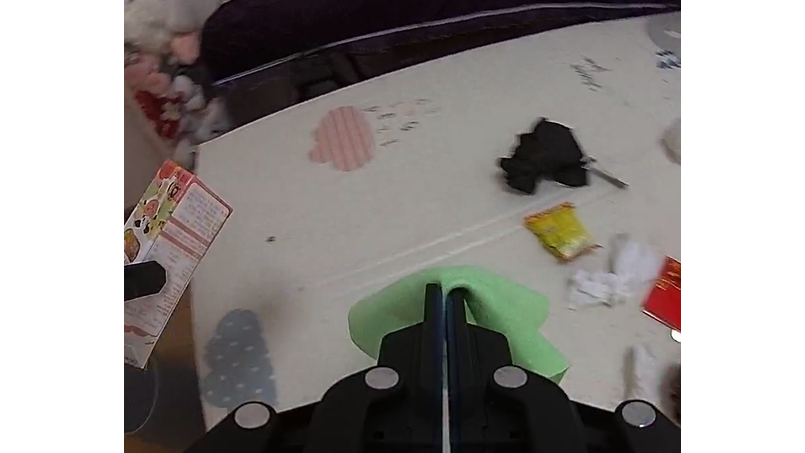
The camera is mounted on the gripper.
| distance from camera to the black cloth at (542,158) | 485 mm |
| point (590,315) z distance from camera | 422 mm |
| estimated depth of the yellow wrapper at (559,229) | 461 mm |
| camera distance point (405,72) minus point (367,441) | 644 mm |
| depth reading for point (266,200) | 597 mm |
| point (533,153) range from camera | 488 mm |
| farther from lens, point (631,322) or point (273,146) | point (273,146) |
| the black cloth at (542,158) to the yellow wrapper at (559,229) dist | 92 mm |
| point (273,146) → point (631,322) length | 595 mm |
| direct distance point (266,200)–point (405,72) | 341 mm |
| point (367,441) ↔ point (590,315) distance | 416 mm |
